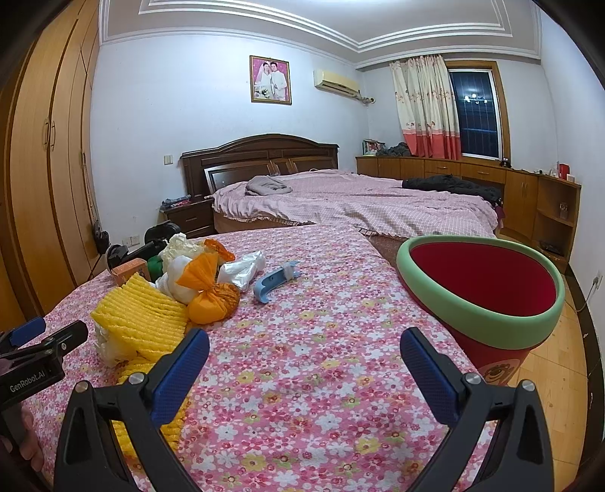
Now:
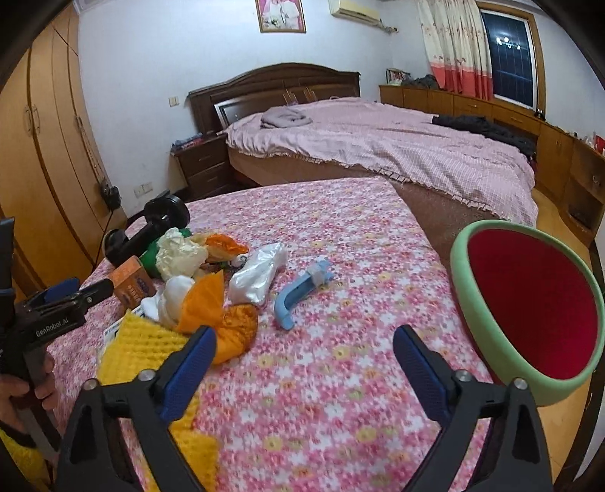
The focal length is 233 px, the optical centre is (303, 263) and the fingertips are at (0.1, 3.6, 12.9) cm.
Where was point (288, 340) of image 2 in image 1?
[263, 311]
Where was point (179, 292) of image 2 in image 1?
[182, 264]
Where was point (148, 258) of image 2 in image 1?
[149, 265]
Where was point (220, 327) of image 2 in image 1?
[210, 293]
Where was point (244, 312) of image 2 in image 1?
[230, 287]
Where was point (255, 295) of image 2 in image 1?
[238, 282]
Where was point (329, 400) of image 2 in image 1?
[296, 341]
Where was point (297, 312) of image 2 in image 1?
[272, 295]
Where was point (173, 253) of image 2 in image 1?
[178, 247]
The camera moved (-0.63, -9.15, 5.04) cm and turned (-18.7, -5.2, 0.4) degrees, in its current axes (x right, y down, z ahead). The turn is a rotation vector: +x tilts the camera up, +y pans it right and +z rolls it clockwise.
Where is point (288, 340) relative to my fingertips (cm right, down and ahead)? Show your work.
In image 1: (263, 311)
Lens distortion: small
With the camera's turn undone = (263, 311) rotated by (18.7, 5.2, -0.4) degrees = (285, 234)
Parallax in y = 234 - 340 = -106 px
Pixels from centre = 234 - 263 = -29 px
Depth = (focal length * move down - pixels from centre * move ahead) / parallax = (233 * (-9.15) - (-29) * 5.04) / (-106) = (-2131.95 - (-146.16)) / (-106) = -1985.79 / (-106) = 18.7 cm
Right of the camera: about -1.2 cm
Down from the camera: about 6.5 cm
From the fingertips = (right, down, depth) - fingertips = (-1.2, 6.5, 18.7) - (0.1, 3.6, 12.9) = (-1.3, 2.9, 5.8) cm
Between the fingers? no
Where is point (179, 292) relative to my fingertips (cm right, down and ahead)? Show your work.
In image 1: (182, 264)
Lens distortion: large, but it mostly cancels out here
With the camera's turn undone = (182, 264) rotated by (18.7, 5.2, -0.4) degrees = (202, 188)
Parallax in y = 188 - 292 = -104 px
Pixels from centre = 188 - 263 = -75 px
Depth = (focal length * move down - pixels from centre * move ahead) / parallax = (233 * (-9.15) - (-75) * 5.04) / (-104) = (-2131.95 - (-378)) / (-104) = -1753.95 / (-104) = 16.9 cm
Right of the camera: about -10.2 cm
Down from the camera: about 2.4 cm
From the fingertips = (right, down, depth) - fingertips = (-10.2, 2.4, 16.9) - (0.1, 3.6, 12.9) = (-10.3, -1.2, 4.0) cm
Between the fingers? no
